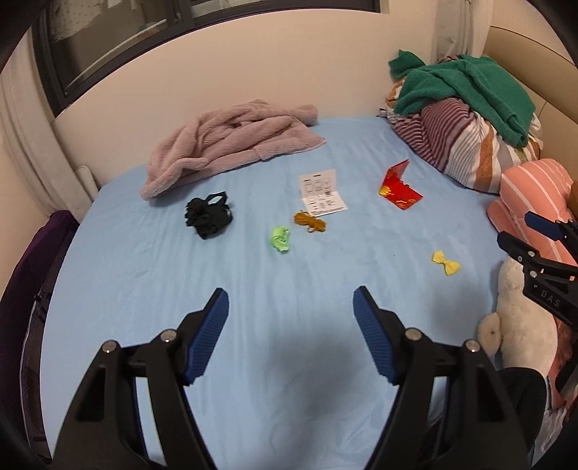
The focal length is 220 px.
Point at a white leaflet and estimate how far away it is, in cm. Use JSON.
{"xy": [322, 192], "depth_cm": 51.9}
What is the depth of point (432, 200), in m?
0.472
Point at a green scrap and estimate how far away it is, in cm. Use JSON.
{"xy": [280, 239], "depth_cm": 42.8}
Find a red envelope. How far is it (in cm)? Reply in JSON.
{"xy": [399, 184], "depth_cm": 51.8}
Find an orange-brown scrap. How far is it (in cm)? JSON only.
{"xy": [310, 221], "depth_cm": 45.7}
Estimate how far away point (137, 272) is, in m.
0.445
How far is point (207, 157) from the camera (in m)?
0.623
